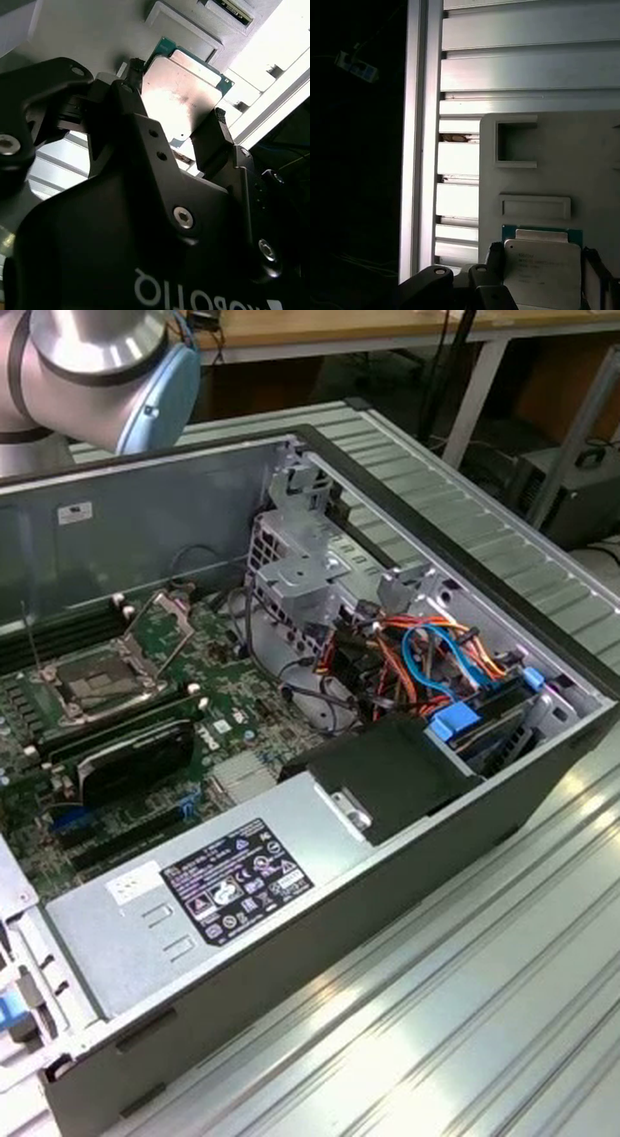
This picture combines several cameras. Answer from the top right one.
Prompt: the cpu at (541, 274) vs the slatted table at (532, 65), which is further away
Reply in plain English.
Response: The slatted table sits farther back.

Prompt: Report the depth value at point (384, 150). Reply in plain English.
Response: Roughly 108.0 cm.

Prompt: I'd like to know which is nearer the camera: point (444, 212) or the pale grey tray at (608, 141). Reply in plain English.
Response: The nearer one is the pale grey tray at (608, 141).

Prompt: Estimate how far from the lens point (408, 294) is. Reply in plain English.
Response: It's 9.5 cm away.

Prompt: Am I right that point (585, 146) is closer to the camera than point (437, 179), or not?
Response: yes

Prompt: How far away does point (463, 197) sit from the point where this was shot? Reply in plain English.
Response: Approximately 24.1 cm.

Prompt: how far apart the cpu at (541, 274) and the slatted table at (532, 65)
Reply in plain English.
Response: Best guess: 17.1 cm.

